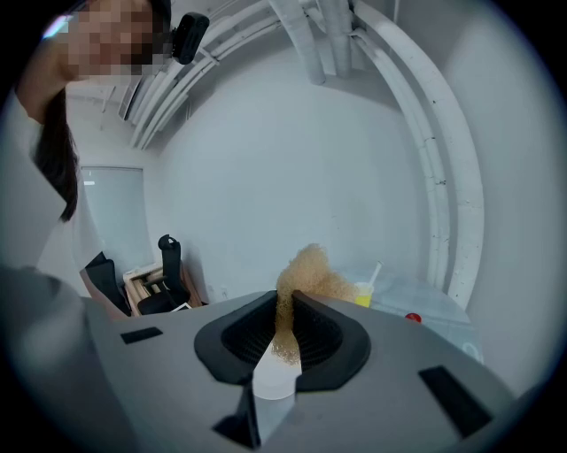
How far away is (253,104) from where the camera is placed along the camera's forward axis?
0.90 meters

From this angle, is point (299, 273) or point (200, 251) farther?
point (200, 251)

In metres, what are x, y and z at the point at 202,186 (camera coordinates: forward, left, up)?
(1.227, 0.849, 0.411)

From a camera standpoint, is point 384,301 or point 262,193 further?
point 262,193

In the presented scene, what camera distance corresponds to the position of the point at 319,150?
768 millimetres

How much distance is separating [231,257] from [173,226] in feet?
3.99

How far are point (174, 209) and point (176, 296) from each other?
114.3 centimetres

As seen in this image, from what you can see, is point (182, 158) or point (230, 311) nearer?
point (230, 311)

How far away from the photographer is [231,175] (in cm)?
106.5

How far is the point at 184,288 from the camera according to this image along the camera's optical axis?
1.18m

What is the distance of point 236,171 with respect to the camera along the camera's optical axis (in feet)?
3.41

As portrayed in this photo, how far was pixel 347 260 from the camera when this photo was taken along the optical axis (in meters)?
0.79

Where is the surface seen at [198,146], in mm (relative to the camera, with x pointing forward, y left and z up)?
(1205, 962, 885)

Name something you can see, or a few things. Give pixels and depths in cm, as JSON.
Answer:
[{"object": "sponge", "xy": [311, 270], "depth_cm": 11.4}]

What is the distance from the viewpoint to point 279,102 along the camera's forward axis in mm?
811

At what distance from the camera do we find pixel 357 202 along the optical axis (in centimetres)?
72.3

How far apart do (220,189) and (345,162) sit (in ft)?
3.43

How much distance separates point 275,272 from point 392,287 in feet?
2.60
